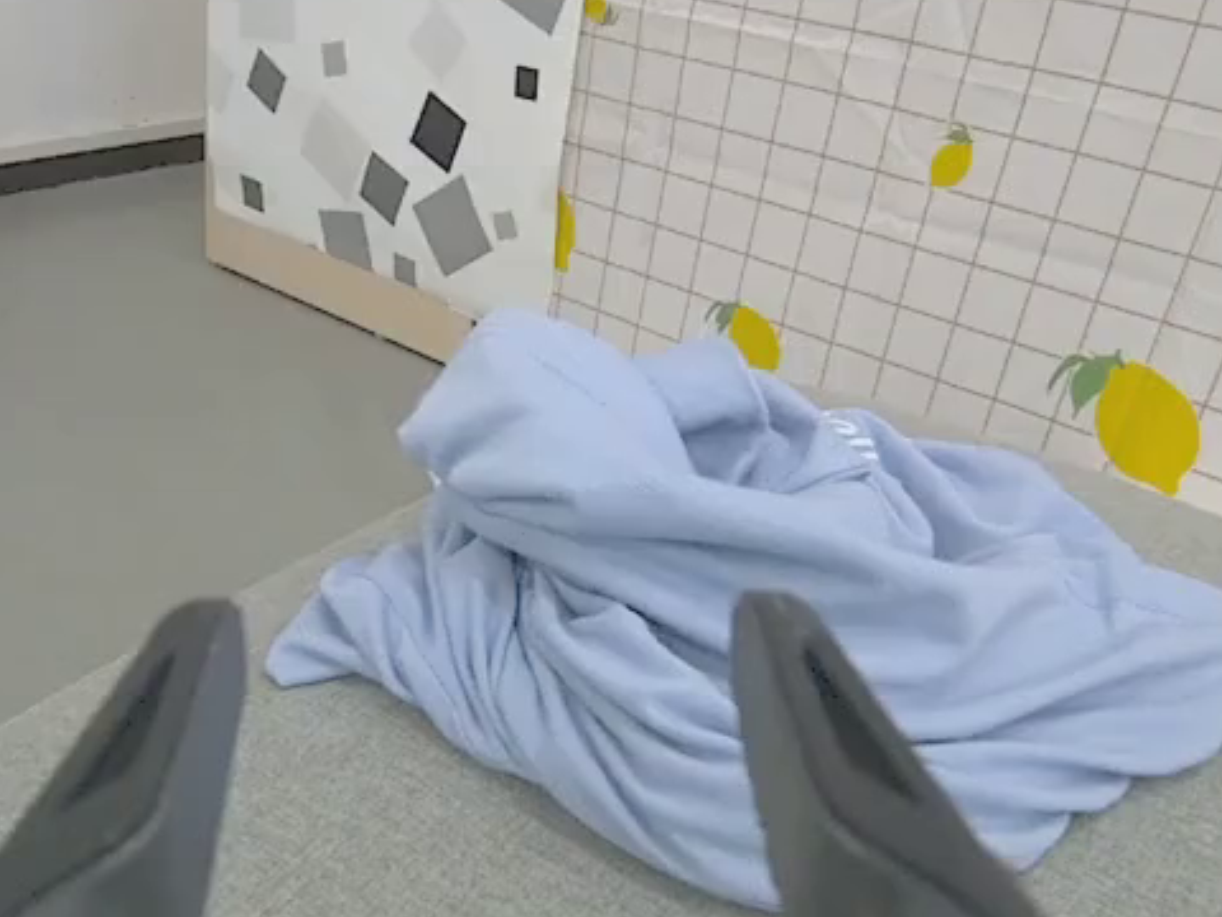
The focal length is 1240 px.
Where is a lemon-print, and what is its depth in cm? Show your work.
Position in the image: (1149, 424)
Endpoints: (1074, 355), (1188, 469)
Apparent span = √((1188 − 1074)² + (469 − 355)²) = 161 px
Real span ≈ 12.1 cm
Distance from the camera = focal length × real span ÷ apparent span = 1240 × 12.1 ÷ 161 = 93.2 cm
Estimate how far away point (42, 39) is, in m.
1.776
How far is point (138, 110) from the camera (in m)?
1.953
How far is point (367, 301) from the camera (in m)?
1.466
